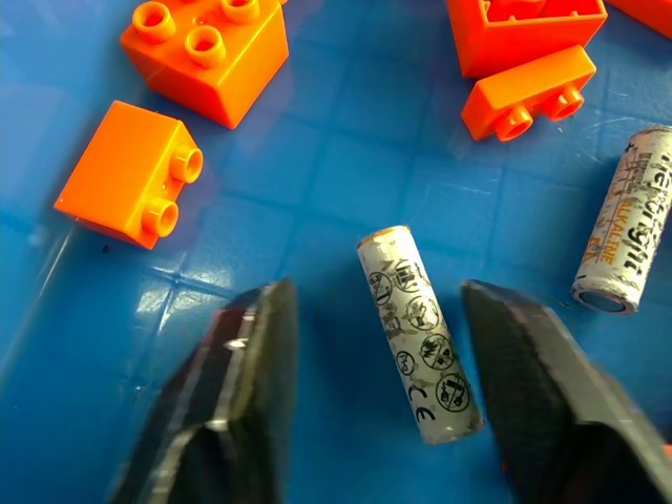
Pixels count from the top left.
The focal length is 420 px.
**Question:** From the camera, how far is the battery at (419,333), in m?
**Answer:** I'd say 0.088 m.

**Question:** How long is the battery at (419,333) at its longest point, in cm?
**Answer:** close to 4.6 cm

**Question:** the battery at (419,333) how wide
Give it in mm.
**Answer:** Best guess: 13 mm.

